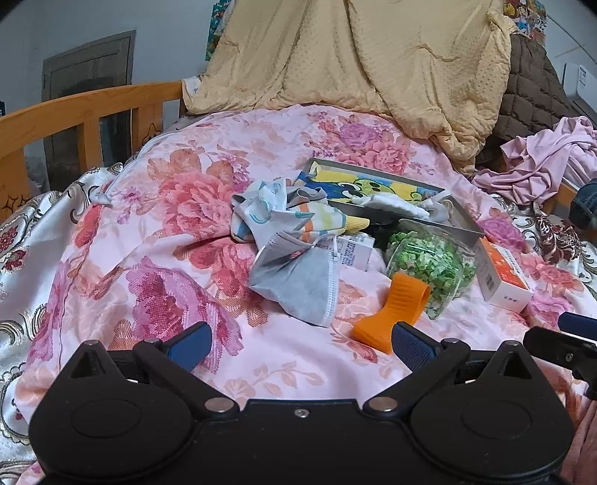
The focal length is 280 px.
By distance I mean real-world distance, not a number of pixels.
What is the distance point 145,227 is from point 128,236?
0.02m

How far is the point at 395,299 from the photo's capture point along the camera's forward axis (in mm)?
271

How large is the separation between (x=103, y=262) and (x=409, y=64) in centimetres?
118.5

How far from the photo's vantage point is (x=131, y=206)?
0.850 ft

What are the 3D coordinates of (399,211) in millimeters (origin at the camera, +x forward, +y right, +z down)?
(417, 153, -73)

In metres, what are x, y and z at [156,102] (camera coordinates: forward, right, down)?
(0.547, -0.360, -0.384)

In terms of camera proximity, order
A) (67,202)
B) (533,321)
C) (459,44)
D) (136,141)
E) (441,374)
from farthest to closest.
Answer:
(459,44), (136,141), (533,321), (67,202), (441,374)

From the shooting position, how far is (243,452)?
0.146 feet

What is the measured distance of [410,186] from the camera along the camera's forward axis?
638mm

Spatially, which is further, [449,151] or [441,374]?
[449,151]

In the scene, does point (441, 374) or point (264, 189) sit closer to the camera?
point (441, 374)

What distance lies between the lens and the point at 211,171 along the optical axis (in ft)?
1.21

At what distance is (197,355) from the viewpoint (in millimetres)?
115

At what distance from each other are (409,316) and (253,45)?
115.9 cm

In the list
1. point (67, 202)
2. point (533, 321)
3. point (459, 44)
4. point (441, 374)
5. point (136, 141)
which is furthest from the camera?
point (459, 44)

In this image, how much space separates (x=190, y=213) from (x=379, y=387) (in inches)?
9.71

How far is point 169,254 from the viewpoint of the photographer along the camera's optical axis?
237 mm

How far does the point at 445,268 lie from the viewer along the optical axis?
31.6 cm

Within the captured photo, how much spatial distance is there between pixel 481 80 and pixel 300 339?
1022 mm

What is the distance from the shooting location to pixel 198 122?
55.3cm

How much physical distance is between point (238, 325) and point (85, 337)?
12.9 centimetres

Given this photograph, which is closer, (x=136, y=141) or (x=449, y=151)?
(x=136, y=141)

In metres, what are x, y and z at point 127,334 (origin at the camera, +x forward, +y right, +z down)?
(0.165, -0.124, 0.054)
